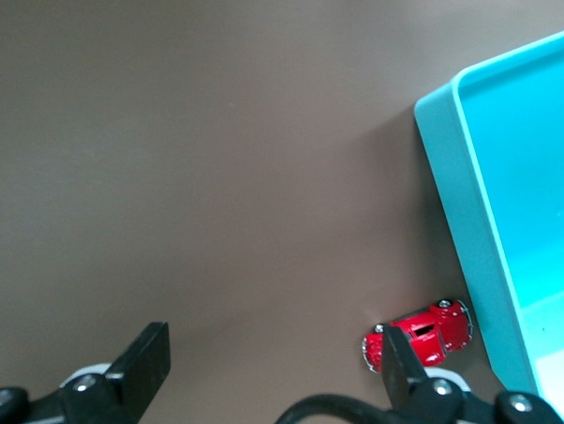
1. To centre the toy at pixel (437, 329) in the photo, should the camera be panned left or right?
Right
2. If this photo were printed and then turned round through a full circle, which side would the blue box at pixel (511, 128) be on, right or left?
Right
